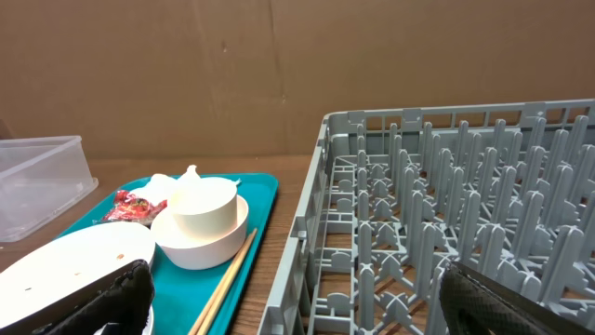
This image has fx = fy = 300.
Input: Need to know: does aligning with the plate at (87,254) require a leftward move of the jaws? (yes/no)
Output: yes
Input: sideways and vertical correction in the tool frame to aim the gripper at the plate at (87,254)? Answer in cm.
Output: left: 27.4 centimeters and down: 19.8 centimeters
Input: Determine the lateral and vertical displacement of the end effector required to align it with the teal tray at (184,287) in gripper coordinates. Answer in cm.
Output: left: 12.4 centimeters and down: 19.0 centimeters
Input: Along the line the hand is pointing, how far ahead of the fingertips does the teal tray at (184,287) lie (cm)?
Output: approx. 17.5 centimeters
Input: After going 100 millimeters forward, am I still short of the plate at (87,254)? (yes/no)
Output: yes
